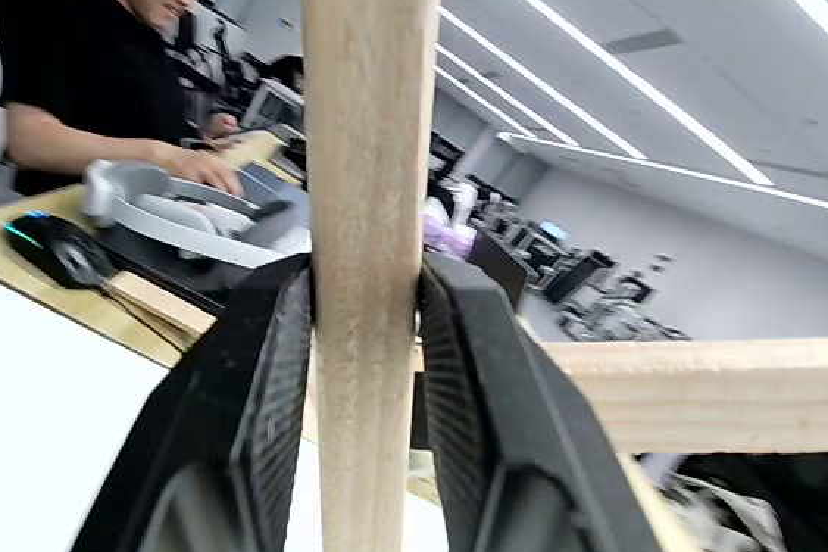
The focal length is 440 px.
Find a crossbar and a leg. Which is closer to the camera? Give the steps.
Crossbar: pixel (722, 398), depth ≈ 11.0 cm
Leg: pixel (363, 111), depth ≈ 7.9 cm
Comparison: 7.9 < 11.0
Answer: leg
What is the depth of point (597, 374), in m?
0.11
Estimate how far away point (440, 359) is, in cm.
7.4
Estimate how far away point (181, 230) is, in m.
0.48
